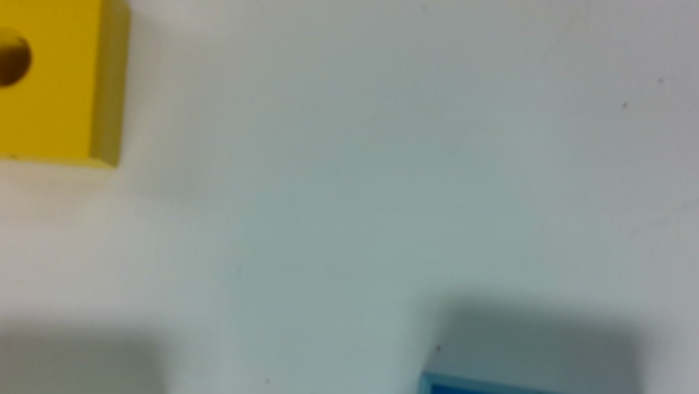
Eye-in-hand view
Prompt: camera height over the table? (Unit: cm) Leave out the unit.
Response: 24.4

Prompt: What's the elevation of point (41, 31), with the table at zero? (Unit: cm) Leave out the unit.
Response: 2.8

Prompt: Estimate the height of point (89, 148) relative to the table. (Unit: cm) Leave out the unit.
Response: 2.7

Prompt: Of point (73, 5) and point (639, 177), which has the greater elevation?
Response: point (73, 5)

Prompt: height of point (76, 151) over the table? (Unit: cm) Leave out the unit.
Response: 2.8

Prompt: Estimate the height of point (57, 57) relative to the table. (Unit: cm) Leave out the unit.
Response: 2.8

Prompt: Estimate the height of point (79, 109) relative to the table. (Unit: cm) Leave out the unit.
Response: 2.8

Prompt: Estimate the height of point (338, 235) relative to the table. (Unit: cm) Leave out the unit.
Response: 0.0

